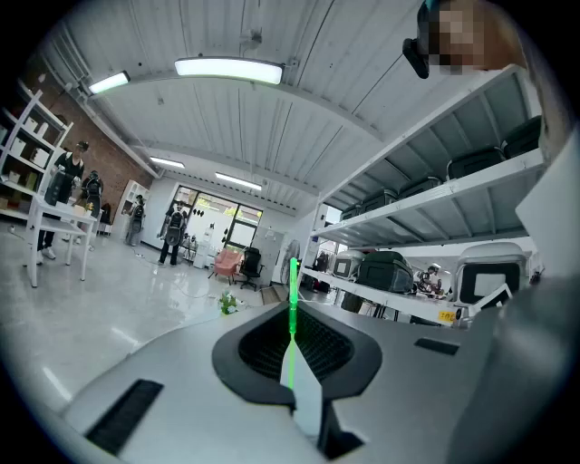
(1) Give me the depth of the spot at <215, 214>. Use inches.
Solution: 175.0 in
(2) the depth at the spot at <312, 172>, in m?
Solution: 2.738 m
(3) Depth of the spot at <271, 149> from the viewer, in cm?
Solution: 233.1 cm
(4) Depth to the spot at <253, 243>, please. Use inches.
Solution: 164.3 in
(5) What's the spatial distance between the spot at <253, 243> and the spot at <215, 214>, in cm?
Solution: 180.3 cm
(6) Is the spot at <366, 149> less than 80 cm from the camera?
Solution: no
